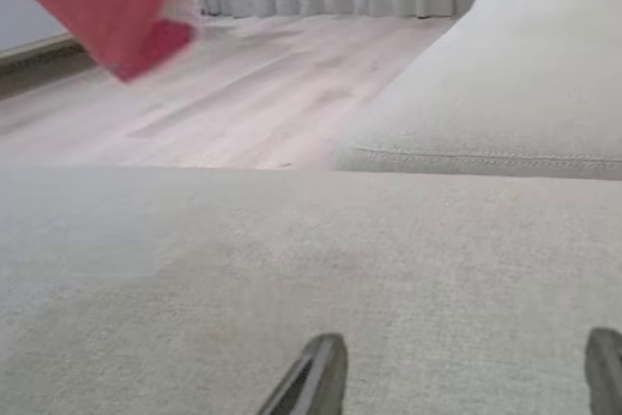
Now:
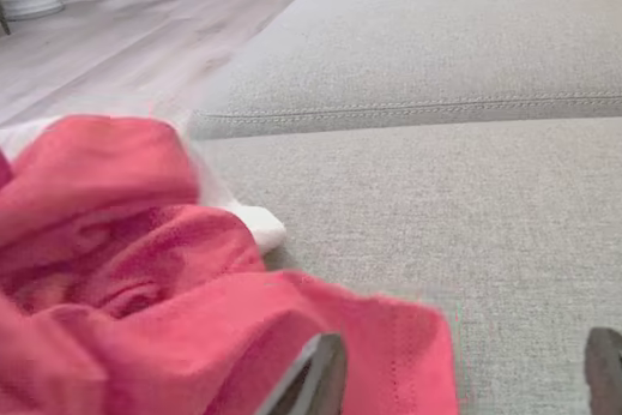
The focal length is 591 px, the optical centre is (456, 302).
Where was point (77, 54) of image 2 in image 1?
[206, 75]
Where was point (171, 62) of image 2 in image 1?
[290, 91]
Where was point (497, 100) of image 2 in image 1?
[619, 160]
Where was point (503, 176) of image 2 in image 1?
out of view
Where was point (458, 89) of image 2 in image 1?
[583, 147]
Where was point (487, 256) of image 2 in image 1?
out of view
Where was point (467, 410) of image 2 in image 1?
out of view
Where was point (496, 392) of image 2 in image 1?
out of view
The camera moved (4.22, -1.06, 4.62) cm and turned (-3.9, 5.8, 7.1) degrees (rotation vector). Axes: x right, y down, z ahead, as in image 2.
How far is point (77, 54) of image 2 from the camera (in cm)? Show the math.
Match in image 1: (206, 75)
Lens distortion: too large to triangulate
Depth by eye ≈ 211.6 cm
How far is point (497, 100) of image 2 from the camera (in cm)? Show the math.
Match in image 1: (619, 160)
Lens distortion: small
Without the rotation = (619, 160) rotated by (3.9, -5.8, -7.1) degrees = (538, 105)
Parallax in x = 538 − 497 = 41 px
Pixels from centre = 538 − 456 = 82 px
Depth = (focal length × move right − pixels from centre × move ahead) / parallax = (591 × 4.22 − 82 × 4.62) / 41 = (2494.02 − 378.84) / 41 = 2115.18 / 41 = 51.6 cm
